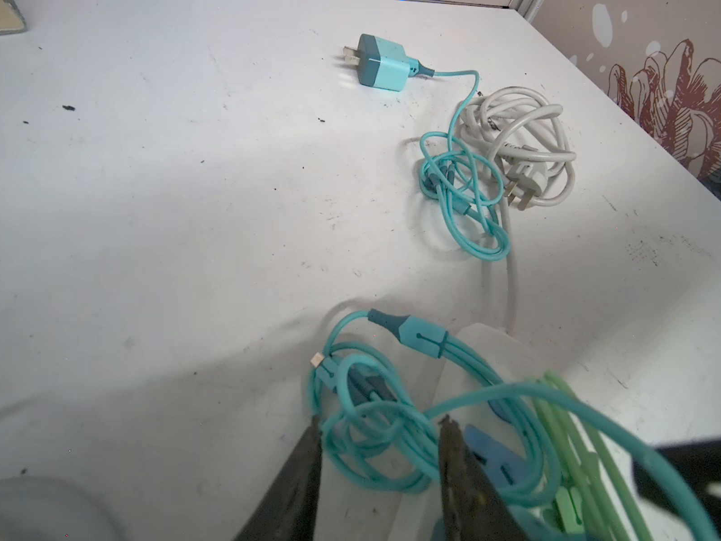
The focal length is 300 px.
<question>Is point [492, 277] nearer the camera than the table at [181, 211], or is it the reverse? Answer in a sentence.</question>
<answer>Point [492, 277] and the table at [181, 211] differ in depth, and the closer of them is the table at [181, 211].</answer>
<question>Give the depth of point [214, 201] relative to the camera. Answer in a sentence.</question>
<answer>In this image, the depth of point [214, 201] is roughly 20 cm.</answer>
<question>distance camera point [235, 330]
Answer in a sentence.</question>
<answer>Looking through the camera, point [235, 330] is about 16 cm away.</answer>
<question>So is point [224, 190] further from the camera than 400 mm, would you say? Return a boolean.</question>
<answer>false</answer>
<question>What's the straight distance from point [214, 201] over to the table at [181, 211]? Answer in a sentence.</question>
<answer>The segment joining point [214, 201] and the table at [181, 211] has a length of 2 cm.</answer>
